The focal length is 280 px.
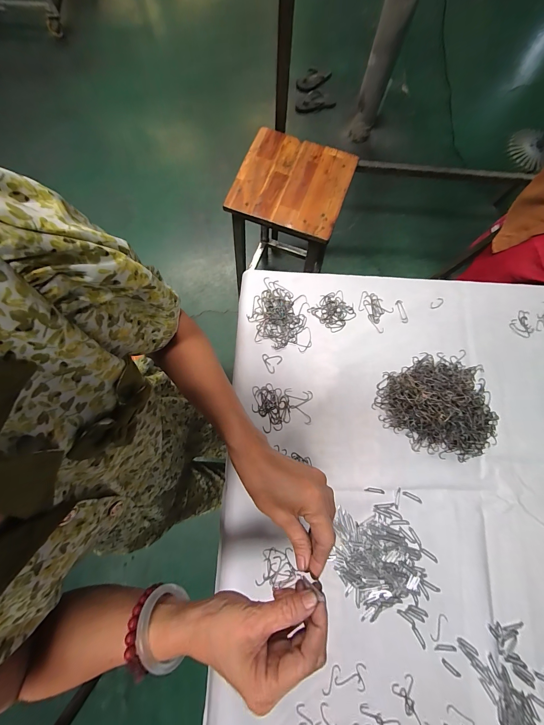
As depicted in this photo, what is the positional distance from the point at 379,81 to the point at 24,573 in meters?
2.093

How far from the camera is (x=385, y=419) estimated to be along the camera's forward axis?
48.8 centimetres

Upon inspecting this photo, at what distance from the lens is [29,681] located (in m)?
0.265

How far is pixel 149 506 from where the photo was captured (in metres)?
0.445

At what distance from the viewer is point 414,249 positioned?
5.143 ft

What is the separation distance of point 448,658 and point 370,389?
1.351ft

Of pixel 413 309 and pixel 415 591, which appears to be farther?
pixel 413 309

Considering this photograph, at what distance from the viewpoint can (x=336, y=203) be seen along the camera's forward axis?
0.781 metres

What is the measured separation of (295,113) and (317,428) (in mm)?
2134

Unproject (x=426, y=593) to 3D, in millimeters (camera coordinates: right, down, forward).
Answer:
(242, 361, 437)

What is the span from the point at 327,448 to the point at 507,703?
0.429 meters

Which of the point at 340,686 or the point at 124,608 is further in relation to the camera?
the point at 340,686

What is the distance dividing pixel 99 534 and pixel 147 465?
85 mm

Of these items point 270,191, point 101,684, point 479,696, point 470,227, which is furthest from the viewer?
point 470,227

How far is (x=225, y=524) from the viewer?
45.9 cm

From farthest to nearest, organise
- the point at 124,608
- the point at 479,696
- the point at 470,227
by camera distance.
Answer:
1. the point at 470,227
2. the point at 479,696
3. the point at 124,608

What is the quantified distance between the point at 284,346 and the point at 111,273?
0.362m

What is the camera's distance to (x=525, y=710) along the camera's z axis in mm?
405

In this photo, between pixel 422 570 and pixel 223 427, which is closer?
pixel 223 427

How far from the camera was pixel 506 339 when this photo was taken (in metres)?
0.528

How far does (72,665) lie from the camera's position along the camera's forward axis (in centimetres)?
26.9

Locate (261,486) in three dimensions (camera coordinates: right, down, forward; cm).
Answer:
(-1.0, 11.7, 26.5)

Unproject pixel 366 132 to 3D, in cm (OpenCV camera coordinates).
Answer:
(55.0, -133.8, 162.7)
